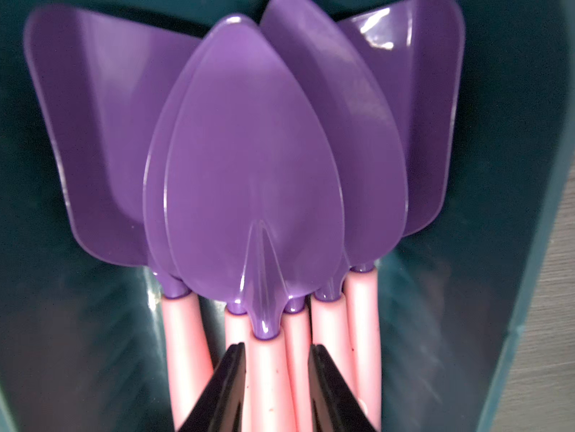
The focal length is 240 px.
Between the surface at (x=70, y=18) and the surface at (x=135, y=243), which is at greater depth? Answer: The surface at (x=135, y=243).
The surface at (x=275, y=380) and the surface at (x=135, y=243): distance? Answer in inches. Answer: 3.1 inches.
Estimate depth: the surface at (x=353, y=79). Answer in inches. Answer: 3.0 inches.
From this vantage point, how far off is the surface at (x=275, y=380)? Answer in inches. Answer: 4.0 inches.
Estimate the distance that separates the surface at (x=76, y=298) and the surface at (x=322, y=325). Answer in inches. Answer: 3.9 inches.
